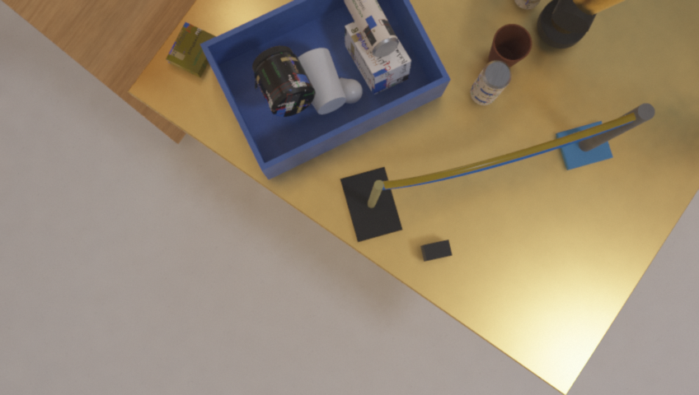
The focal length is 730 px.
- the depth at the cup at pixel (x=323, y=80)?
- 4.4 feet.
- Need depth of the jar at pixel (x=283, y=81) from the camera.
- 4.1 feet.
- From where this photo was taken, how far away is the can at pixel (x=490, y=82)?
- 4.3 feet.
